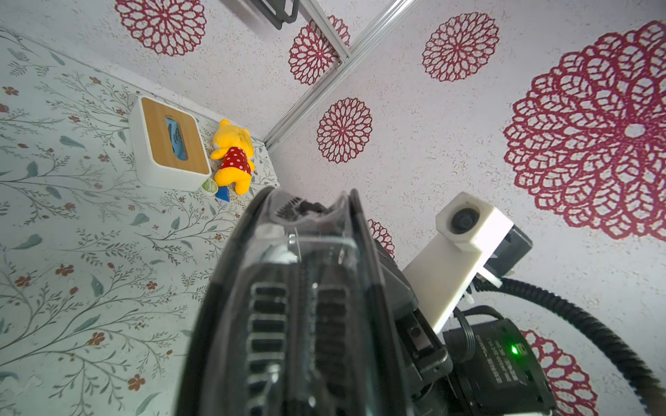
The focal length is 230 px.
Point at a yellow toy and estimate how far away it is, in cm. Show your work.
Location: (232, 140)
Edges: (228, 184), (238, 127)
Apparent size = √((238 − 228)² + (184 − 127)²) = 58 px
Actual size ≈ 16.4 cm
Depth = focal length × actual size / apparent size = 230 × 16.4 / 58 = 65.0 cm
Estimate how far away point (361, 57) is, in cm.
75.7
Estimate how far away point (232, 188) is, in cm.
63.1
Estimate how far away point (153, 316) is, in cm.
35.2
